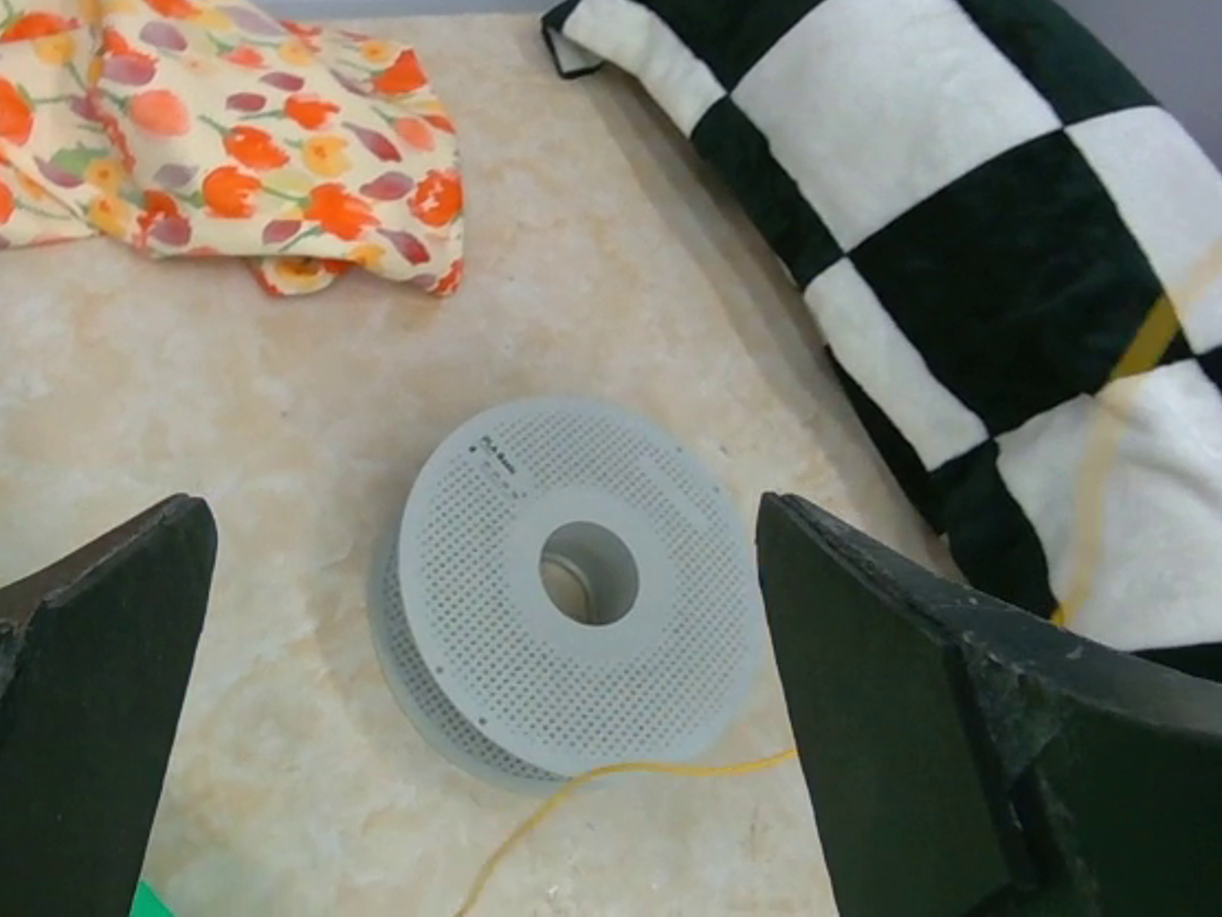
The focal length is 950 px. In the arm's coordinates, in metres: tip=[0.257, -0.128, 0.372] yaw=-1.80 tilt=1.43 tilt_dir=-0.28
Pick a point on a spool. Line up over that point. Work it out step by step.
Spool: at (568, 625)
Where the gripper would land: (255, 817)
Error right in the image ≈ 0.134 m
Error up in the image ≈ 0.084 m
Image right, in the arm's axes = (cos(yaw), sin(yaw)) = (cos(-1.80), sin(-1.80)) = (-0.227, -0.974)
Image up, in the arm's axes = (-sin(yaw), cos(yaw)) = (0.974, -0.227)
Move = error right × image right + error up × image up = 0.134 × (-0.227, -0.974) + 0.084 × (0.974, -0.227) = (0.051, -0.150) m
Target = tip + move = (0.257, -0.128) + (0.051, -0.150) = (0.308, -0.278) m
Distance to move = √(0.051² + (-0.150)²) = 0.158 m
Lined up before the move (within 0.02 m)? 0.158 ≥ 0.02, so no
